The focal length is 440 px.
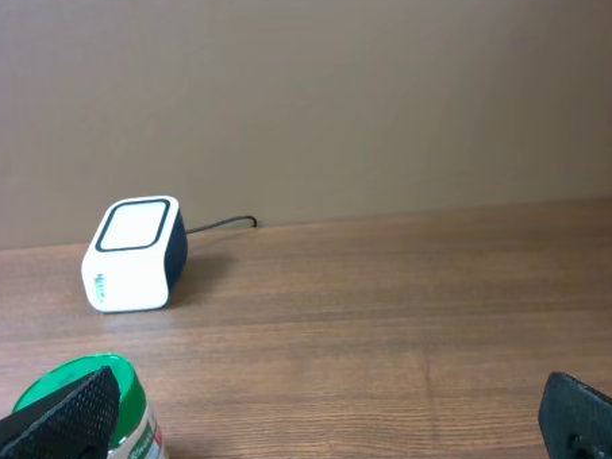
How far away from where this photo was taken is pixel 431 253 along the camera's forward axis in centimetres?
52.1

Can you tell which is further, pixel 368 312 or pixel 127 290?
pixel 127 290

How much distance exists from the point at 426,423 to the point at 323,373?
3.65 inches

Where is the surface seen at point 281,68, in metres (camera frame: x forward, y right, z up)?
(0.550, -0.030, 0.202)

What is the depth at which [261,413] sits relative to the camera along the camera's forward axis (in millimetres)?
331

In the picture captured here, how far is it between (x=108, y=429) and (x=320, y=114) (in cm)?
52.1

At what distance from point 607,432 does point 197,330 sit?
0.41 m

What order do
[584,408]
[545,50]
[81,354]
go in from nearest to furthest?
[584,408], [81,354], [545,50]

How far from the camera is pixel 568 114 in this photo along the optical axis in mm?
554

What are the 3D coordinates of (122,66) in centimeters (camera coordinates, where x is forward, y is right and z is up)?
(56.0, -22.9, 20.4)

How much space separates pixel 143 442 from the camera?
0.26 metres

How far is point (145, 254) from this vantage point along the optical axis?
46.8 cm

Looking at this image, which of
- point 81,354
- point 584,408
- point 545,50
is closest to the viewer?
point 584,408

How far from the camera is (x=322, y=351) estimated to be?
0.39m

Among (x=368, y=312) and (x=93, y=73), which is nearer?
(x=368, y=312)

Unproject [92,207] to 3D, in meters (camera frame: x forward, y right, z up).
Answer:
(0.654, -0.310, 0.032)

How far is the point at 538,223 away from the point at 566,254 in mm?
85

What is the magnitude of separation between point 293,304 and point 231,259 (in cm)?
14.4

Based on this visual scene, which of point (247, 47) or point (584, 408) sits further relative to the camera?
point (247, 47)

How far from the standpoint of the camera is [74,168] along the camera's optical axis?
627 mm

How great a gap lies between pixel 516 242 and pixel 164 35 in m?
0.50

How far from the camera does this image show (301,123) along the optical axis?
1.904 ft

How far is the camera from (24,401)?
0.826 ft
